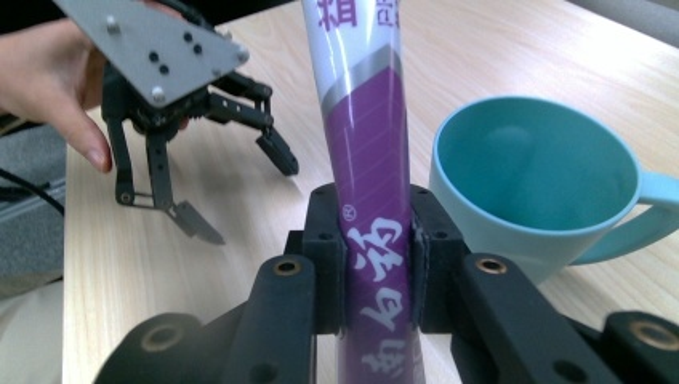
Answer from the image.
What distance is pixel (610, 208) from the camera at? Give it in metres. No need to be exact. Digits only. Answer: 0.15
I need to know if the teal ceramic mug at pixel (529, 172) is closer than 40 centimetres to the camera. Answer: yes
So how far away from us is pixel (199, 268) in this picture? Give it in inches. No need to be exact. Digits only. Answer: 10
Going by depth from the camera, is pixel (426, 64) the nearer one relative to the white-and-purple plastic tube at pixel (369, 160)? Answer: no
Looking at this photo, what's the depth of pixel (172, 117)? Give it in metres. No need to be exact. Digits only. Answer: 0.22
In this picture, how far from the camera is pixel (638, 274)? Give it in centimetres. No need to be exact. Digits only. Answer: 22
